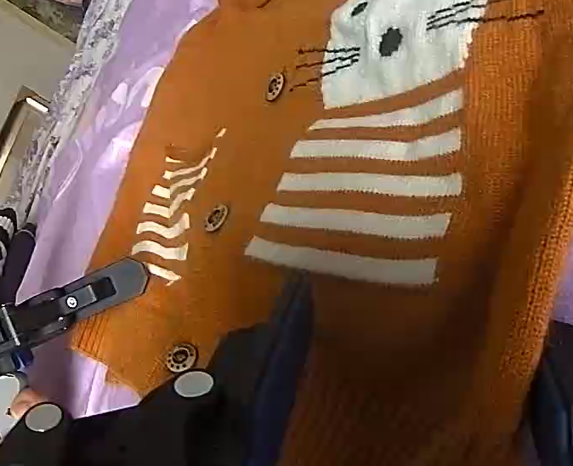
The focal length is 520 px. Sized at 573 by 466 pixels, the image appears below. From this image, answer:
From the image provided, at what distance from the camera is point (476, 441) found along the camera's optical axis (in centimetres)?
8.9

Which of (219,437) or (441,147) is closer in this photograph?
(219,437)

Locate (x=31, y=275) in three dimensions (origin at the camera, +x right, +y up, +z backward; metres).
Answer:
(-0.289, -0.055, -0.540)

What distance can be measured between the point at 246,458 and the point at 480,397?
4.5 cm

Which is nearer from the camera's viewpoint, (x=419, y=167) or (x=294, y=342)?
(x=294, y=342)

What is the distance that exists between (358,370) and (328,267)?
1.26 inches

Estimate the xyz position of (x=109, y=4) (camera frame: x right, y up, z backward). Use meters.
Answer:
(-0.408, 0.468, -1.023)

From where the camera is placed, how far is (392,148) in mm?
139

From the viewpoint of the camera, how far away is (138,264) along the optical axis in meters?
0.243

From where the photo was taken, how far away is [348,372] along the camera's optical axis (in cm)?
12.0

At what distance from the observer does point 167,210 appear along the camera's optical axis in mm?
262

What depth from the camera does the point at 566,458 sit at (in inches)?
2.52

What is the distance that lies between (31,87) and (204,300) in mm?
1820

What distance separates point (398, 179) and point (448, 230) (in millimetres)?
24

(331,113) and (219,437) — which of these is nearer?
(219,437)

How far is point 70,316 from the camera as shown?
235 millimetres

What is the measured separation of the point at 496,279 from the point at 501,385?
0.022 meters

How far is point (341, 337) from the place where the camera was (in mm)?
127

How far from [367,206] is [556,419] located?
0.259ft

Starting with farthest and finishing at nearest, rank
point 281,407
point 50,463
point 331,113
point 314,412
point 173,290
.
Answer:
1. point 173,290
2. point 331,113
3. point 314,412
4. point 281,407
5. point 50,463

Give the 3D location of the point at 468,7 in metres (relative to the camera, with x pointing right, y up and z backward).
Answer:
(0.049, 0.063, -0.131)

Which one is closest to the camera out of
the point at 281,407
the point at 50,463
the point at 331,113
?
the point at 50,463

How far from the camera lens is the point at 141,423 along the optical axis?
78mm
